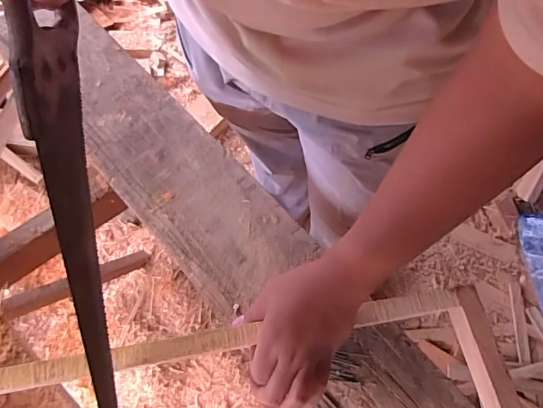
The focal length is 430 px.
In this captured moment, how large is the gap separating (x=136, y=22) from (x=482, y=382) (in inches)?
59.72

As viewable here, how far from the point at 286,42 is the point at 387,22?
4.09 inches

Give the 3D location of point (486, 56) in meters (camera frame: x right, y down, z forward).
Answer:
(0.152, -0.104, 0.307)

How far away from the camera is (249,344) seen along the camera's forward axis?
0.463 meters

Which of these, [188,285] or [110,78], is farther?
[188,285]

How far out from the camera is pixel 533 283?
1.154 meters

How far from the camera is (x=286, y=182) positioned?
0.974 m

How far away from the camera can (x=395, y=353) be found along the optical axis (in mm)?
515

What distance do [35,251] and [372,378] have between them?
0.516 metres

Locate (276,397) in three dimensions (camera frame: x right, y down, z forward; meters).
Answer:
(0.005, 0.194, 0.435)

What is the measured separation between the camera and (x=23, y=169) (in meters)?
1.205

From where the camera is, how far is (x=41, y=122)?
0.337 metres

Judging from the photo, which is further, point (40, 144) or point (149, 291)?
point (149, 291)

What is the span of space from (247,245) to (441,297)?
0.244 meters

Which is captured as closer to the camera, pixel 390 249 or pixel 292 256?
pixel 390 249

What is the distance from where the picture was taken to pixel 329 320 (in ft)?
1.428

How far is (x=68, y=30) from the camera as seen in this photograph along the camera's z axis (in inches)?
15.77

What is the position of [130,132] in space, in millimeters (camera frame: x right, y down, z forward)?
(-208, -105, 642)

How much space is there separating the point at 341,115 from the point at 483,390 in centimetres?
33.7

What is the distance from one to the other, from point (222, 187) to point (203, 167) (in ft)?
0.141

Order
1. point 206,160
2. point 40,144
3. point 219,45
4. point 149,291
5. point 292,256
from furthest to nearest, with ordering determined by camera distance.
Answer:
point 149,291, point 206,160, point 292,256, point 219,45, point 40,144

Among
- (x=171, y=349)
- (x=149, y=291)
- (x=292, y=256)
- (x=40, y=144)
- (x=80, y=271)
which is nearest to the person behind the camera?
(x=40, y=144)

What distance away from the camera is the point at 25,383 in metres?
0.441
